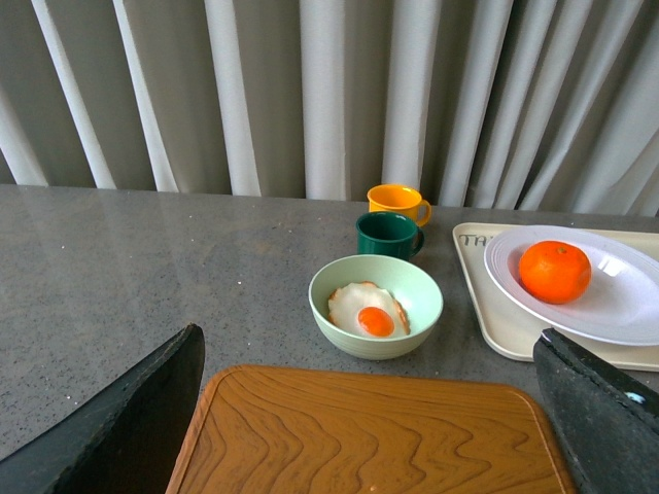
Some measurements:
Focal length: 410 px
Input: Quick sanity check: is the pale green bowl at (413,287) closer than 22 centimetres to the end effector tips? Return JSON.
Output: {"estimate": false}
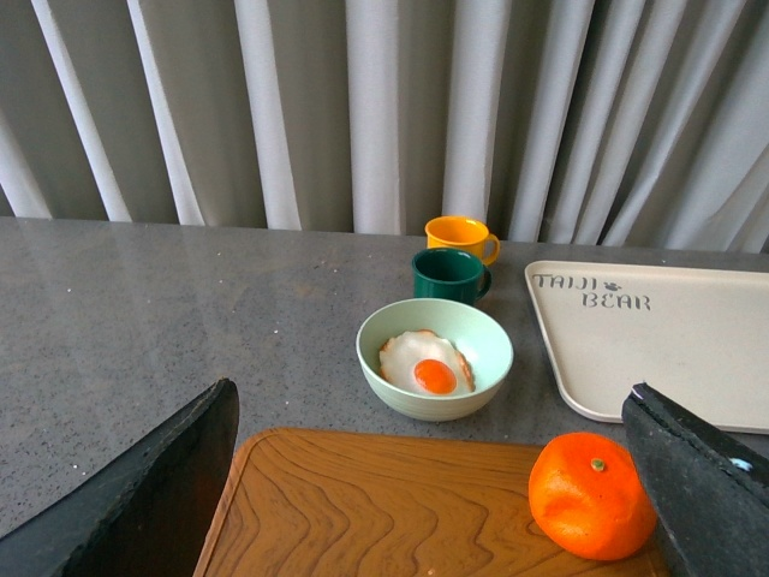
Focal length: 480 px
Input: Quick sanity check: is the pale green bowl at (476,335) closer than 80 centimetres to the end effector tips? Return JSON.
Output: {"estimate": true}
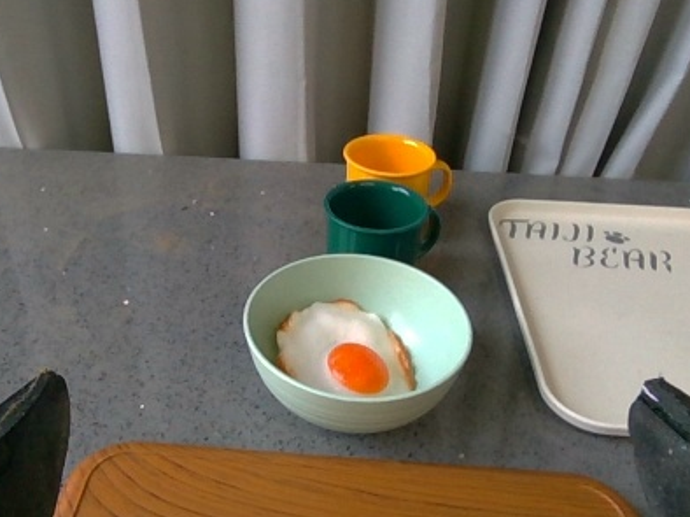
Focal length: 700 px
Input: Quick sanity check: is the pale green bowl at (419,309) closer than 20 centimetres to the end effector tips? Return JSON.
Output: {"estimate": false}
